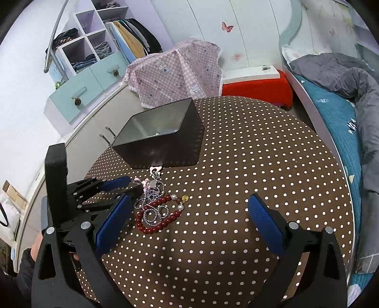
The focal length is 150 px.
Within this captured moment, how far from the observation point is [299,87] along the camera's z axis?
766 millimetres

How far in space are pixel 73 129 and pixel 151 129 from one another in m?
0.805

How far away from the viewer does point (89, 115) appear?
0.723 m

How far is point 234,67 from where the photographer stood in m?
1.322

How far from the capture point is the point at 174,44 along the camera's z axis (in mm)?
1272

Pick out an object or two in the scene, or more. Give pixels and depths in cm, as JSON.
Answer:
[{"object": "tin", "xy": [165, 147], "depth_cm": 20.5}]

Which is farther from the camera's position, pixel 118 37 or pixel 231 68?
pixel 231 68

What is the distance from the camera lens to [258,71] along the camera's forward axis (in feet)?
3.652

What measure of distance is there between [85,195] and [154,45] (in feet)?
5.025

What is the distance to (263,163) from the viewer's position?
17.8 cm

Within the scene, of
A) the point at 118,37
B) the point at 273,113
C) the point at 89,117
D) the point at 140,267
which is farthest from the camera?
the point at 118,37

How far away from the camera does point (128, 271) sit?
13.7 centimetres

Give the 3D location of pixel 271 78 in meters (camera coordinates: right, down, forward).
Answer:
(0.732, -0.675, 1.020)

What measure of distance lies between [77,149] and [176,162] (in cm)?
74.2

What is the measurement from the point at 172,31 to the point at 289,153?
1666 mm

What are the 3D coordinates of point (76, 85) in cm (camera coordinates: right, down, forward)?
(-73.1, -44.8, 67.2)

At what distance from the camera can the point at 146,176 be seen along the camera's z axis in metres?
0.248

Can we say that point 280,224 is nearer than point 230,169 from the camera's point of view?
Yes
